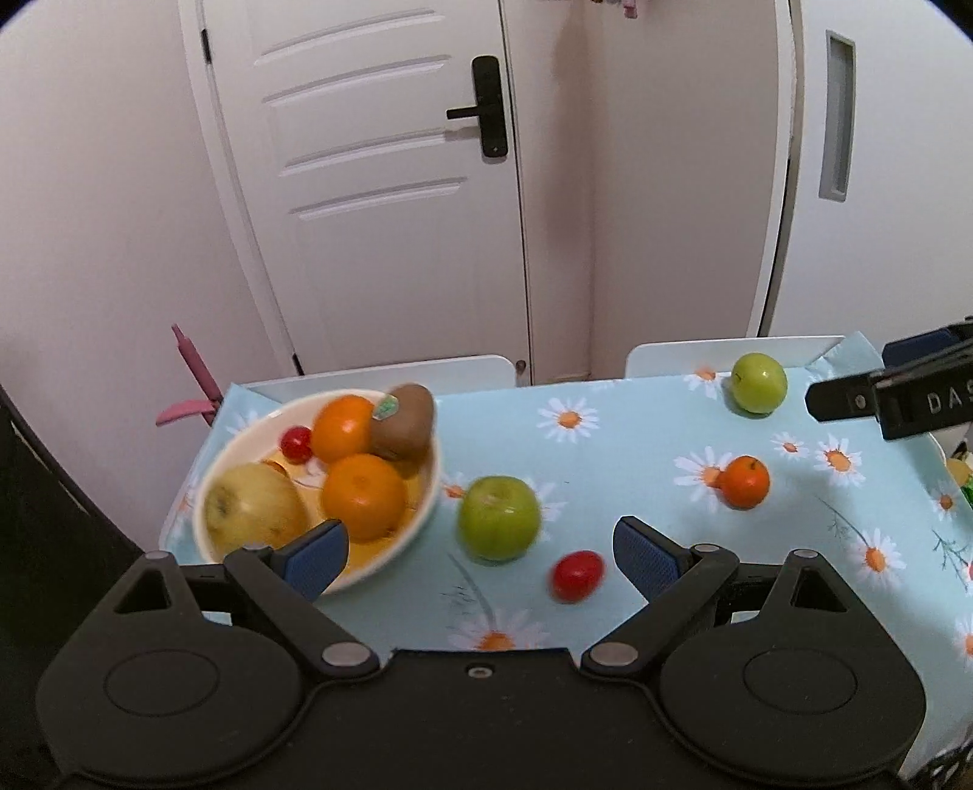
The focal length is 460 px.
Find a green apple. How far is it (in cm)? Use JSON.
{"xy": [499, 517], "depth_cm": 26.4}
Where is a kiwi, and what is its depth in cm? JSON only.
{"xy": [405, 420], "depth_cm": 30.8}
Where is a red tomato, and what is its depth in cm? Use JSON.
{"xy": [578, 575], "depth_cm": 24.9}
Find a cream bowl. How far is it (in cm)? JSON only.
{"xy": [244, 447], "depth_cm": 35.9}
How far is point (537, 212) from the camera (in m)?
1.124
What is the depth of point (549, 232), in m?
1.161
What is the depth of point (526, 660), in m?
0.061
